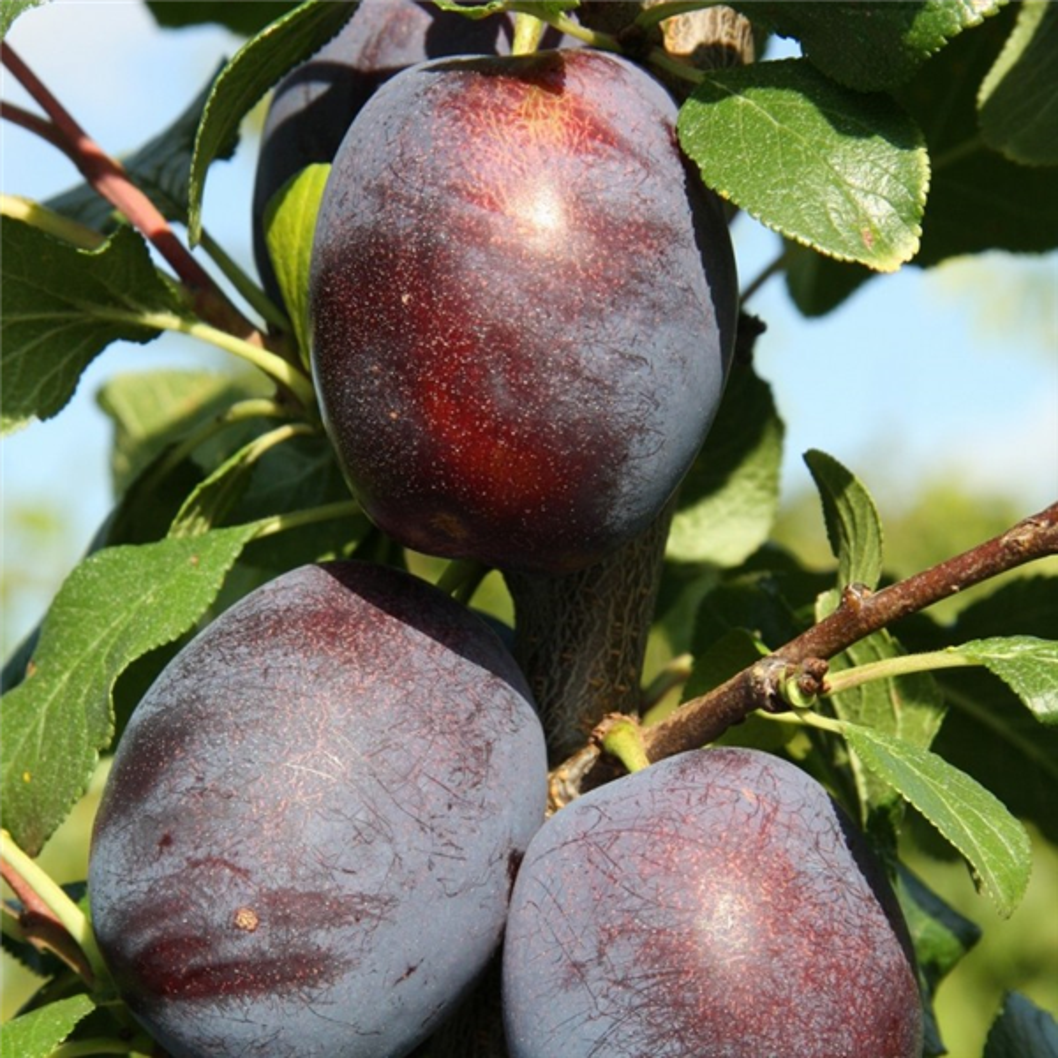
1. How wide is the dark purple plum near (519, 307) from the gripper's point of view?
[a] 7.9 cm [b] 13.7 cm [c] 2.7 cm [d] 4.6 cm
d
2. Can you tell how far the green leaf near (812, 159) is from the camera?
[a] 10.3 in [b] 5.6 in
a
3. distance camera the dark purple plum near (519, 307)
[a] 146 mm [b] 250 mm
b
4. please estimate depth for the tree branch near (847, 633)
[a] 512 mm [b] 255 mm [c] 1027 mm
b
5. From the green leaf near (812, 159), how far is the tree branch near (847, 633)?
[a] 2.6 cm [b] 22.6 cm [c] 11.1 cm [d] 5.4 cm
d
